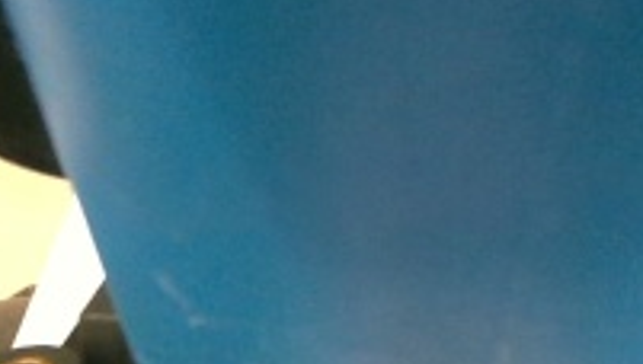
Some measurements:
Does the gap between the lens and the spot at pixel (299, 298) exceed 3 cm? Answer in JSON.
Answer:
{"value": true}
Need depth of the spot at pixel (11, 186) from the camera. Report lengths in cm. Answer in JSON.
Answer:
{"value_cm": 126.1}
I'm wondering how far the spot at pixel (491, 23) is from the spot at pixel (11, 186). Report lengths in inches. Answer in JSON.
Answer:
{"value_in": 53.2}
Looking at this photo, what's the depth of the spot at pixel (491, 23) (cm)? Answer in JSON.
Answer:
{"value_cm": 3.5}
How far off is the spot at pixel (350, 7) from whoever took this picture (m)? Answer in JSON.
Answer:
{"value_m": 0.035}
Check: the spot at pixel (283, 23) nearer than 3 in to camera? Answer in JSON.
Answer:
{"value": true}
